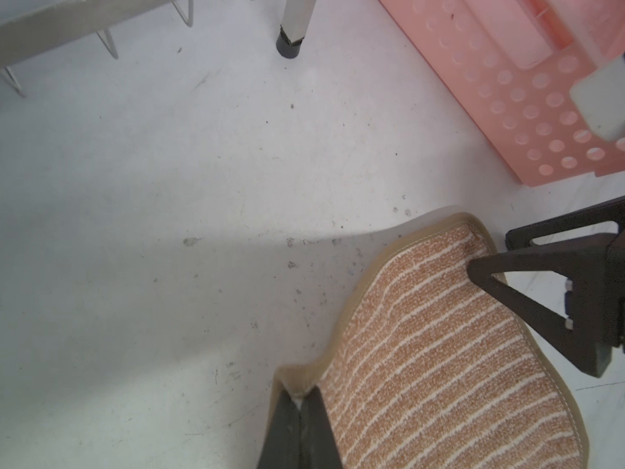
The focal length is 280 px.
Which of these two is further from the camera: pixel (209, 442), pixel (529, 137)?
=> pixel (529, 137)
Give me the range from the camera to pixel (288, 238). I need it in meters. Digits only.
=> 0.170
the depth at pixel (514, 63) in meters? Digits only.
=> 0.198
What is the distance between pixel (209, 442) and pixel (179, 316), measured point to point in meters? Digits only.
=> 0.062
How far is pixel (8, 443) from where the picture was taken in meters? Digits only.
=> 0.110
Using depth, how far is pixel (288, 238) from pixel (8, 443) in meters? Digits only.
=> 0.156
distance from pixel (514, 63) to pixel (529, 137) in meters? Digits only.
=> 0.052
